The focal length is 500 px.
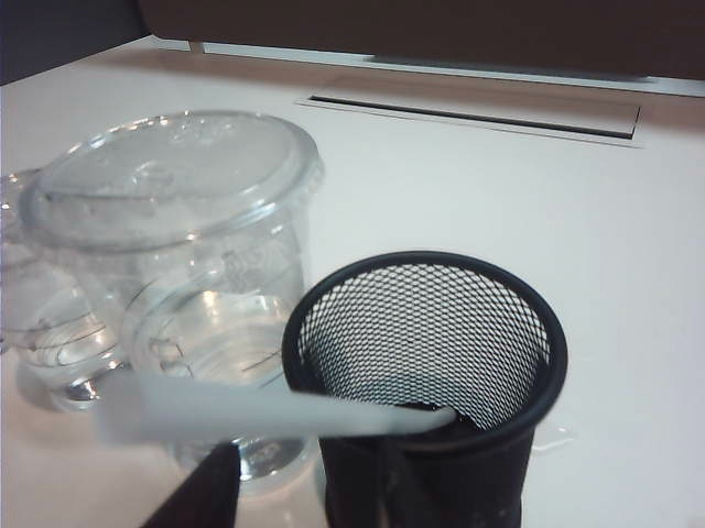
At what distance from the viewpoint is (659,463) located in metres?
0.225

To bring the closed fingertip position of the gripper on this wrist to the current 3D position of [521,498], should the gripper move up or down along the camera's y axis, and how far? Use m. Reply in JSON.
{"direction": "down", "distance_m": 0.064}

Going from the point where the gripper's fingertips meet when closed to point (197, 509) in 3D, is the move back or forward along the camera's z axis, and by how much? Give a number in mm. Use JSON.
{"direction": "back", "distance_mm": 18}

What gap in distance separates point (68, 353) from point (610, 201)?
391 mm

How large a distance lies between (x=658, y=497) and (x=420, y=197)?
0.914 ft

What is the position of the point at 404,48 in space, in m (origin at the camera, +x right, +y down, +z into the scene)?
(0.063, -0.293, 0.688)

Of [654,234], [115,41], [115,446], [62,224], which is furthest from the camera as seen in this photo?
[115,41]

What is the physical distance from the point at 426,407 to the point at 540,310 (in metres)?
0.096

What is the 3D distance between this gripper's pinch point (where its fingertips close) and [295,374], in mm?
52

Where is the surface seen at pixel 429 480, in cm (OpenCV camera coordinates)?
(2.0, 6.2, 14.3)

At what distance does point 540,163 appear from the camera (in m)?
0.466

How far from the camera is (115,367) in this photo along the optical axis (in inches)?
10.55

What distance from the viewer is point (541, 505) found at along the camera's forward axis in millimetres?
213

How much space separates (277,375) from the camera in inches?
7.52

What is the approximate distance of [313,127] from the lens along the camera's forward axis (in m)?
0.573

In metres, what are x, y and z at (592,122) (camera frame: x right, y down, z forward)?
(0.247, -0.148, 0.533)

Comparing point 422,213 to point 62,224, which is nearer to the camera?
point 62,224

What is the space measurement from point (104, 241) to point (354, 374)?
117 mm

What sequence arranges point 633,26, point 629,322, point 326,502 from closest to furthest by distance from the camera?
point 326,502 < point 629,322 < point 633,26

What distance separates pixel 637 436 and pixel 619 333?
7.0cm

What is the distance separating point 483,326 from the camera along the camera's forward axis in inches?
7.71

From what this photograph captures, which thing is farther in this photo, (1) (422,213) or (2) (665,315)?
(1) (422,213)

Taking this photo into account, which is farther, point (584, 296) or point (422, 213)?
point (422, 213)

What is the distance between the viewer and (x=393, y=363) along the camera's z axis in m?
0.226

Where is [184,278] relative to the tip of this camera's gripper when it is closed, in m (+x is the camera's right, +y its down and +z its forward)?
(-0.042, -0.032, 0.052)

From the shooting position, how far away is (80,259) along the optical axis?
0.139 meters

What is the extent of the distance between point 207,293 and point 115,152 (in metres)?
0.067
